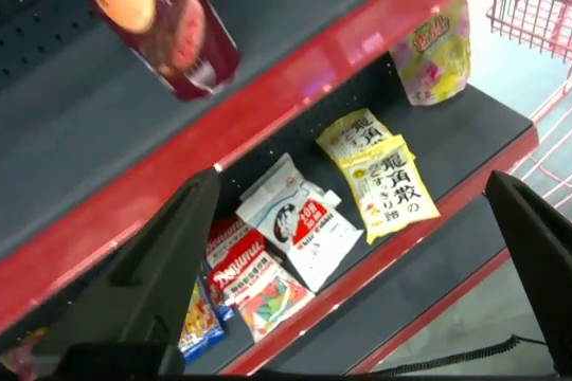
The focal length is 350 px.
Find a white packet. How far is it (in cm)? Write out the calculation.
Position in the image: (302, 225)
Edge pixels: (261, 185), (338, 262)
Apparent size = sqrt((338 - 261)^2 + (262 - 185)^2) = 109 px
True size ≈ 21.0 cm
Depth = focal length * true size / apparent size = 350 * 21.0 / 109 = 67.4 cm
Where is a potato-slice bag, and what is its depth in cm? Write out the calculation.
Position in the image: (394, 201)
Edge pixels: (356, 200), (419, 174)
Apparent size = sqrt((419 - 356)^2 + (200 - 174)^2) = 68 px
True size ≈ 12.3 cm
Depth = focal length * true size / apparent size = 350 * 12.3 / 68 = 63.3 cm
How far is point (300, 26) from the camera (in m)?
0.280
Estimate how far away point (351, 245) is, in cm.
62.3
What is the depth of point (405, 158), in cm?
66.1
